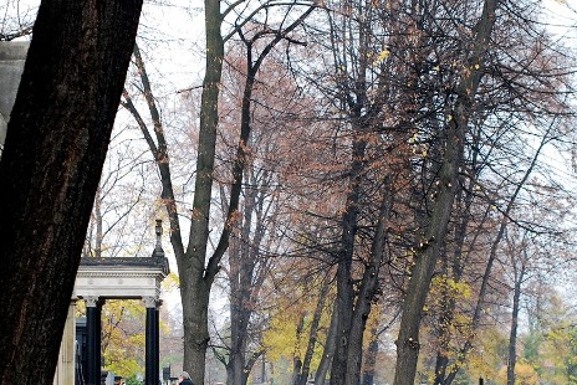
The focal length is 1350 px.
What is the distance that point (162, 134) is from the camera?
1299 inches

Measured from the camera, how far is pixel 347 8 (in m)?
29.5

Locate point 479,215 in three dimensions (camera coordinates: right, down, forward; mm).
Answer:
(4963, 599, 35238)

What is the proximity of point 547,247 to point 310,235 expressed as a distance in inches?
527

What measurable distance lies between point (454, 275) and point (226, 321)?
26.0 meters

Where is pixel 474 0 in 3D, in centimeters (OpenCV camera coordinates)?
(385, -398, 2826)

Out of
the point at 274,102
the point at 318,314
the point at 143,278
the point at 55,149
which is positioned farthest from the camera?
the point at 318,314

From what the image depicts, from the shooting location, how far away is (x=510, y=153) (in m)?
27.2

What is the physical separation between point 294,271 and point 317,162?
8.47 meters

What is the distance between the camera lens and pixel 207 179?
108 feet

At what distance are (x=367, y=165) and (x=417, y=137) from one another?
2.01 meters

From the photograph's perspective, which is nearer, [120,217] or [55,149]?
[55,149]

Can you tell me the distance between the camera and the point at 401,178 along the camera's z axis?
2850 centimetres

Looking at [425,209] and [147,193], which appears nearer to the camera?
[425,209]

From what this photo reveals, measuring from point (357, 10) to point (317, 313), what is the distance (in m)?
16.4

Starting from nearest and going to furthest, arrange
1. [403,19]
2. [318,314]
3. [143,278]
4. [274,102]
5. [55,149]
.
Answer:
1. [55,149]
2. [403,19]
3. [143,278]
4. [274,102]
5. [318,314]

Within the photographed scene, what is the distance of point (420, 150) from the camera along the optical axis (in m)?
27.1

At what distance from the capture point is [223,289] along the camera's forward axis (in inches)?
2165

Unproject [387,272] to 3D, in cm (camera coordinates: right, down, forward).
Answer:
(261, 212, 3570)

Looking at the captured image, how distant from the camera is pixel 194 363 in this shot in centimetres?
3394

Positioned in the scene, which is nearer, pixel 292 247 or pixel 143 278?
pixel 143 278

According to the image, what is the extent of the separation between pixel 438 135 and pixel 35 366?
63.1 ft

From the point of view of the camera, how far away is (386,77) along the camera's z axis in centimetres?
2602
